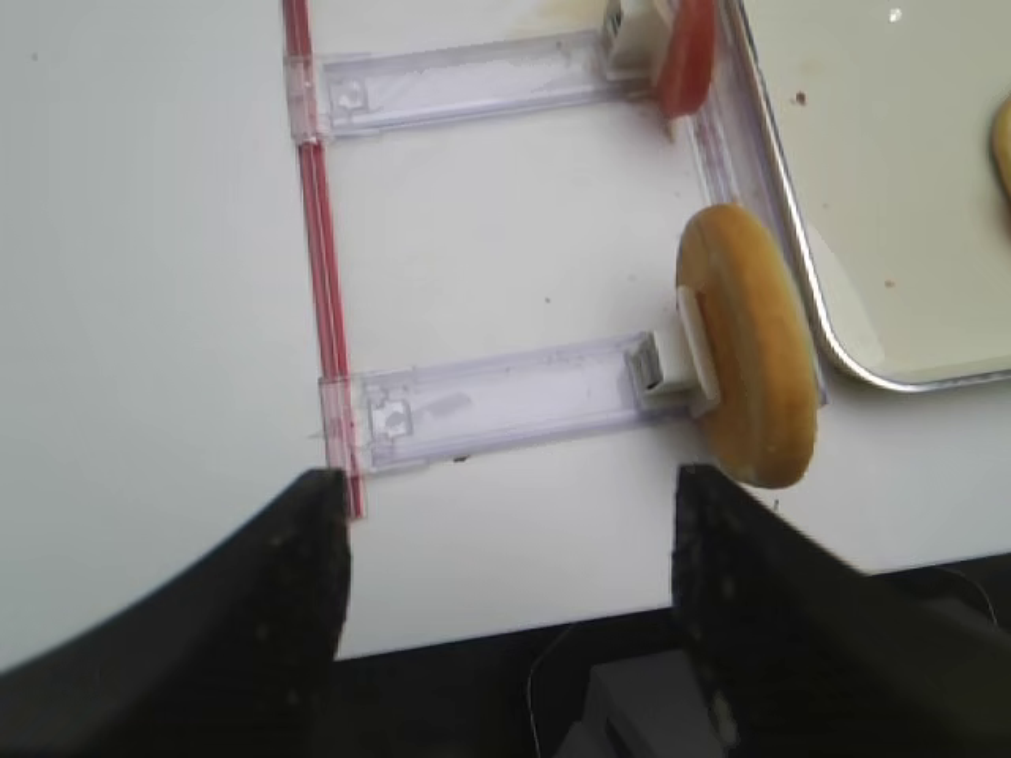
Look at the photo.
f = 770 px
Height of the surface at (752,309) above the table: 9.4cm
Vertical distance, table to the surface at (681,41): 5.0cm
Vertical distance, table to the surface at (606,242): 0.0cm
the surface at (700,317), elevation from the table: 5.0cm
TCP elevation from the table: 17.4cm
